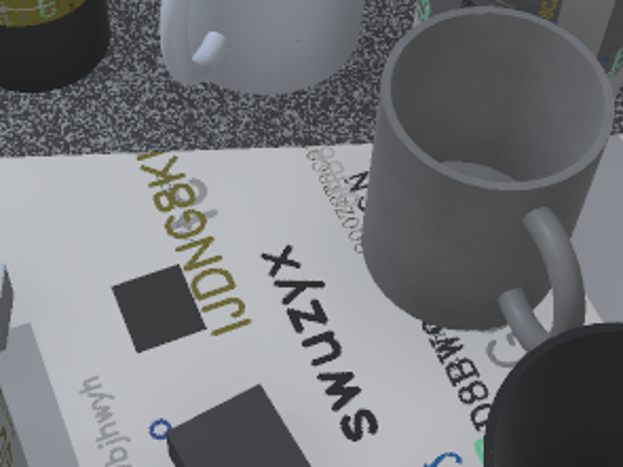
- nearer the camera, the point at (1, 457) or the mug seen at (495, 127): point at (1, 457)
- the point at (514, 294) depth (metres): 0.446
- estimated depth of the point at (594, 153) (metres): 0.401
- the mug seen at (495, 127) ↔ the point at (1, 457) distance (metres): 0.218
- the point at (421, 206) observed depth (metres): 0.415
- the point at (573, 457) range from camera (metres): 0.428
